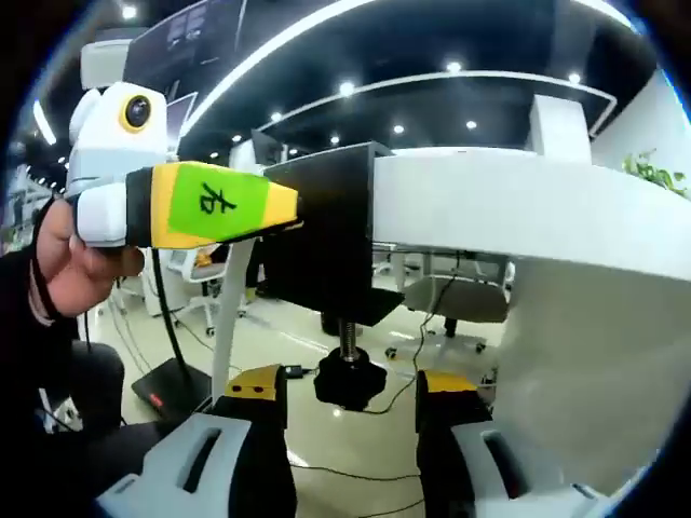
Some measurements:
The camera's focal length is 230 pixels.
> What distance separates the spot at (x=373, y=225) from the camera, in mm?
Roughly 62 mm.
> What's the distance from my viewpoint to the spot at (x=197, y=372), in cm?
Roughly 75.3 cm.
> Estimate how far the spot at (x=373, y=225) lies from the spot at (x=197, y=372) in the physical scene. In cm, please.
Roughly 112.8 cm.
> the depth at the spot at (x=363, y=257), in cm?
Roughly 6.4 cm.
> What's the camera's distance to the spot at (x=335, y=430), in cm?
Roughly 66.5 cm.
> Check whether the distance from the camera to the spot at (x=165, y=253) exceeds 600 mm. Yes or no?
Yes.
